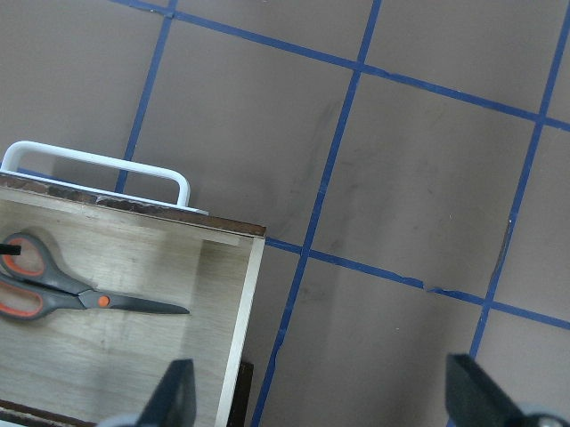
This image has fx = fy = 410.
<question>Euclidean distance, fingertips → the scissors @ (38,289)?</question>
<answer>33.5 cm in a straight line.</answer>
